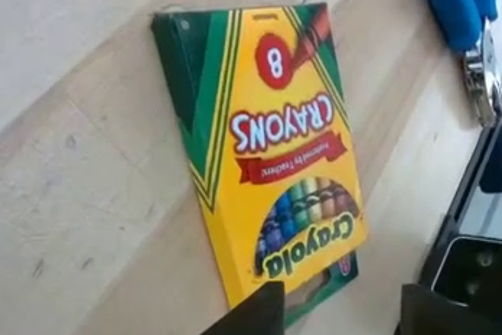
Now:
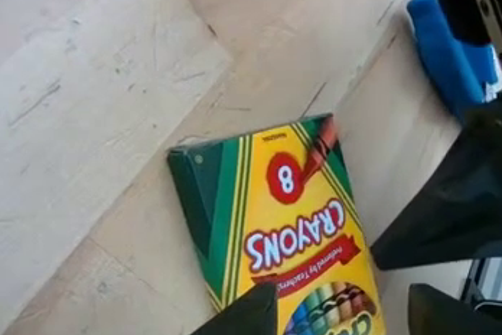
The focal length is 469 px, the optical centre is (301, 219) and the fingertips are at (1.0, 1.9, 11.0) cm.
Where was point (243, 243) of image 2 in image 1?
[228, 121]
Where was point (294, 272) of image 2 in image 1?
[279, 160]
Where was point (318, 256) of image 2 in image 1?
[304, 148]
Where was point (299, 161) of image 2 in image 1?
[289, 46]
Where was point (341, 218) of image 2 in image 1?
[329, 114]
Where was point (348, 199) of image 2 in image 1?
[337, 96]
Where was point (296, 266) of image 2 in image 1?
[281, 154]
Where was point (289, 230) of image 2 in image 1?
[276, 116]
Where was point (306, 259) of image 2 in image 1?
[292, 149]
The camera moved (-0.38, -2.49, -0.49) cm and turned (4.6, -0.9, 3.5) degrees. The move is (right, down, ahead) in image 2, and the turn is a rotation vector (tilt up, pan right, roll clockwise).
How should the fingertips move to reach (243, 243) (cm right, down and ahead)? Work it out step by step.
Match in image 1: (228, 121)
Lens distortion: small
Corrected for the turn = (228, 121) rotated by (-4.6, 0.9, -3.5) degrees = (232, 164)
Disparity in y = 164 - 243 = -79 px
Pixels from centre = 164 - 219 = -55 px
Depth = (focal length × move down - pixels from centre × move ahead) / disparity = (469 × (-2.49) - (-55) × (-0.49)) / (-79) = (-1167.81 - 26.95) / (-79) = -1194.76 / (-79) = 15.1 cm
Right of the camera = (x - centre x) × depth / focal length = (243 - 301) × 15.1 / 469 = -1.9 cm
Down from the camera = (y - centre y) × depth / focal length = (243 - 219) × 15.1 / 469 = 0.8 cm
Offset = (right, down, depth) - fingertips = (-1.9, 0.8, 15.1) - (1.0, 1.9, 11.0) = (-2.9, -1.1, 4.1) cm
Between the fingers? no
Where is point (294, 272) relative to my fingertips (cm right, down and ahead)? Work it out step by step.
Match in image 1: (279, 160)
Lens distortion: small
Corrected for the turn = (279, 160) rotated by (-4.6, 0.9, -3.5) degrees = (284, 199)
Disparity in y = 199 - 272 = -73 px
Pixels from centre = 199 - 219 = -20 px
Depth = (focal length × move down - pixels from centre × move ahead) / disparity = (469 × (-2.49) - (-20) × (-0.49)) / (-73) = (-1167.81 - 9.8) / (-73) = -1177.61 / (-73) = 16.1 cm
Right of the camera = (x - centre x) × depth / focal length = (294 - 301) × 16.1 / 469 = -0.2 cm
Down from the camera = (y - centre y) × depth / focal length = (272 - 219) × 16.1 / 469 = 1.8 cm
Offset = (right, down, depth) - fingertips = (-0.2, 1.8, 16.1) - (1.0, 1.9, 11.0) = (-1.2, -0.1, 5.1) cm
Between the fingers? no
